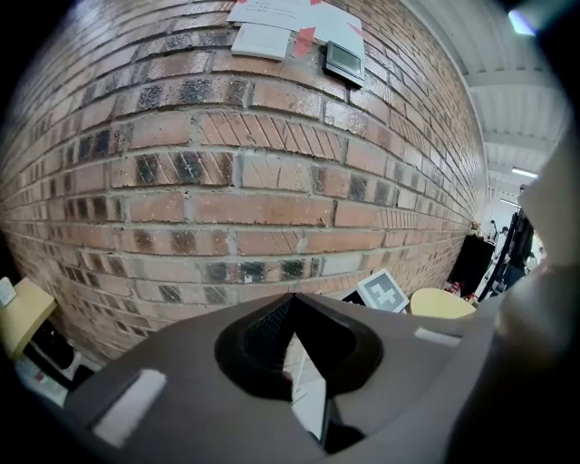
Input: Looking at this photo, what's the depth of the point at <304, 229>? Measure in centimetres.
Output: The depth is 25.3 centimetres.
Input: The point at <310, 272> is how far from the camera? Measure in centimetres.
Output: The camera is 29.1 centimetres from the point at <310, 272>.
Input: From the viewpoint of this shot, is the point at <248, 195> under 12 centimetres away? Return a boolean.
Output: false
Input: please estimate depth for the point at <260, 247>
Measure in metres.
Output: The point at <260, 247> sits about 0.239 metres away.
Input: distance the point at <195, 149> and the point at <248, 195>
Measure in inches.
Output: Best guess: 4.2 inches.
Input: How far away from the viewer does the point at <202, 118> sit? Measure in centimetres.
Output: Maybe 14.4 centimetres.
